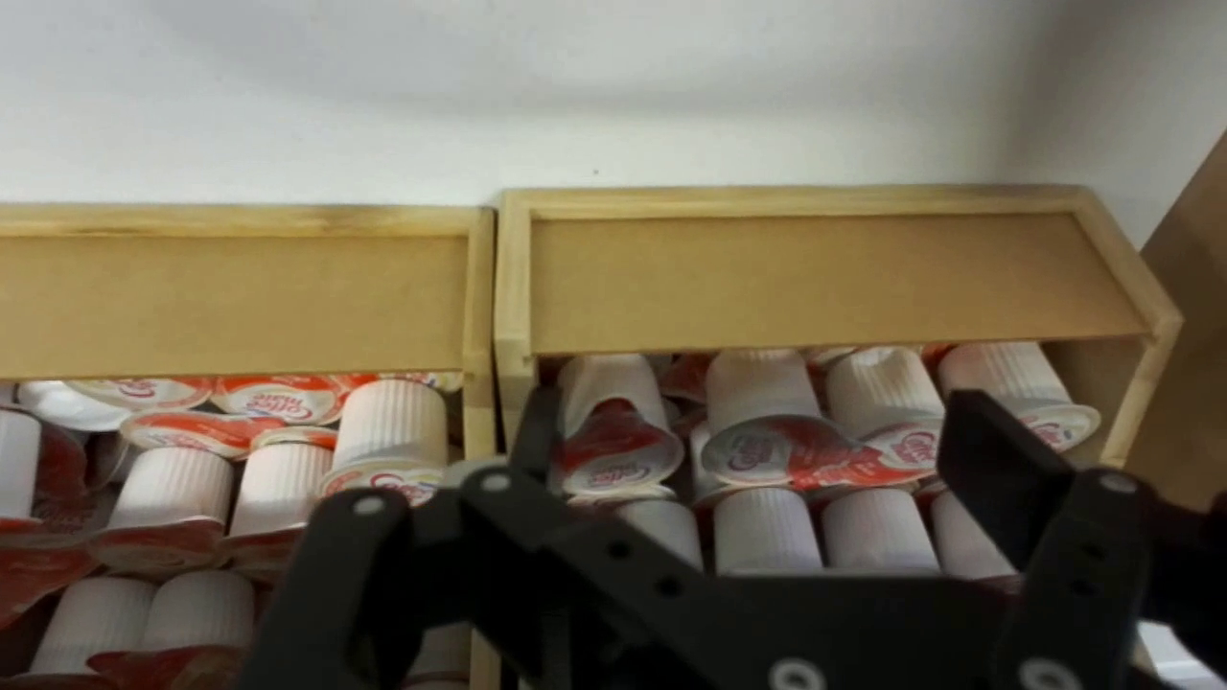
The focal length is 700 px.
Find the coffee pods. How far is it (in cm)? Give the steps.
Position in the image: (766, 526)
Edges: (714, 531), (814, 531)
Apparent span = 814 - 714 = 100 px
Physical span ≈ 2.7 cm
Distance from the camera = focal length * physical span / apparent span = 700 * 2.7 / 100 = 18.9 cm
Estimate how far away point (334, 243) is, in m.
0.18
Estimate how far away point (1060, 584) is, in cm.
8.6
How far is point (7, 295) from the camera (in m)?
0.17
